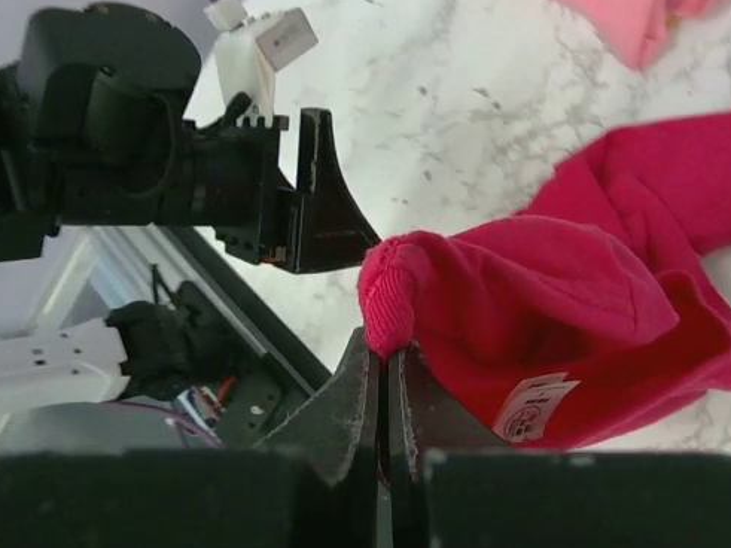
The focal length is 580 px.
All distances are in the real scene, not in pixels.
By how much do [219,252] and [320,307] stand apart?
6.31 inches

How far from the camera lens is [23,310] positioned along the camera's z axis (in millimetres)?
850

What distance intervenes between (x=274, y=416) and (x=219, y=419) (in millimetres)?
78

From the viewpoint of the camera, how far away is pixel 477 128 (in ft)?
1.75

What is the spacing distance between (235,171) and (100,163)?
2.99 inches

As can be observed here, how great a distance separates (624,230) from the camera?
0.42 meters

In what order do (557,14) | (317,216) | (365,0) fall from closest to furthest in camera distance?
(317,216) < (557,14) < (365,0)

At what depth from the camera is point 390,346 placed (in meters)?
0.13

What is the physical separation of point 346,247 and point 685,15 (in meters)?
0.32

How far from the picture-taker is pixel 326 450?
7.7 centimetres

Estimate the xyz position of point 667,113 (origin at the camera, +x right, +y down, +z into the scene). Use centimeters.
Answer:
(24.2, -12.8, 45.0)

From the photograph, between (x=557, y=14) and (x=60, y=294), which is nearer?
(x=557, y=14)

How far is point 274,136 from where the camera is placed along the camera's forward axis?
343mm

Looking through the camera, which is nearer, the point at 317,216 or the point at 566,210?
the point at 317,216

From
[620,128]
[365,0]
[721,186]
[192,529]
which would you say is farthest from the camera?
[365,0]

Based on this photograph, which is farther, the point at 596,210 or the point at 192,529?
the point at 596,210

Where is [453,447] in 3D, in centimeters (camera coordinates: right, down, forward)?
(1.2, 2.3, 7.6)

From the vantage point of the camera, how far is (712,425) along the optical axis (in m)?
0.42

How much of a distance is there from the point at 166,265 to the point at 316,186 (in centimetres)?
43.7

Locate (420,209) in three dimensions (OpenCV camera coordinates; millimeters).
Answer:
(53, -62, 558)

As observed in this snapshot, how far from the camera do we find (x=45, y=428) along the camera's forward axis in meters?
0.83

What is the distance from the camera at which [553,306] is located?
0.615ft

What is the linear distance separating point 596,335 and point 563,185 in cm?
28.3
